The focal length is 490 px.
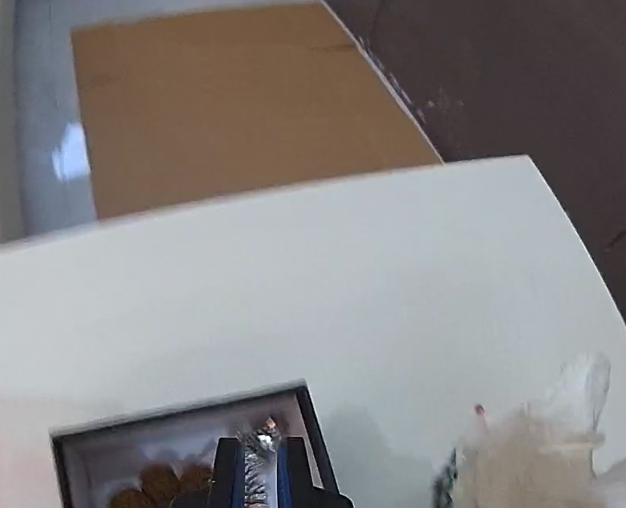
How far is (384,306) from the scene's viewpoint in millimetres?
293

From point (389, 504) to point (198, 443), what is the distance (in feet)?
0.355

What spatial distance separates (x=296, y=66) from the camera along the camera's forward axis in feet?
3.691

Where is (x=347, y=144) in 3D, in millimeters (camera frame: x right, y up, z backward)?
(73, 230, -1015)

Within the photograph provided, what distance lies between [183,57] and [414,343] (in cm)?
101.6

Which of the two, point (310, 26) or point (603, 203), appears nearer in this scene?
point (603, 203)

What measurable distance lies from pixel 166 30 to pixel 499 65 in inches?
31.32

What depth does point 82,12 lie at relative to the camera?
1.129 m

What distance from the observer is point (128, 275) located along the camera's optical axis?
0.877ft

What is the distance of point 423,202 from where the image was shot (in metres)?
0.343

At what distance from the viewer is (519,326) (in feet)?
1.007

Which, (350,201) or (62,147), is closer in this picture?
(350,201)

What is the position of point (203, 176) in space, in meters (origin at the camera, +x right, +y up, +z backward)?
(-0.200, 0.148, -0.897)

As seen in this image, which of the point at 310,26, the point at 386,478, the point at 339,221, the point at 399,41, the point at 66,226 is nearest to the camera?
the point at 386,478

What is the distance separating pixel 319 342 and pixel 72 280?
0.146m

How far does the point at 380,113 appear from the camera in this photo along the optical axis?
109.1cm

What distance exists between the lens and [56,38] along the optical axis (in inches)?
41.55

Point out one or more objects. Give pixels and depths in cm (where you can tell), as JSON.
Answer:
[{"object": "silver chain", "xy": [257, 458]}, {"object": "black jewelry box", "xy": [309, 409], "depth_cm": 19.3}, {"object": "white table", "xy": [253, 281], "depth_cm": 28.3}]
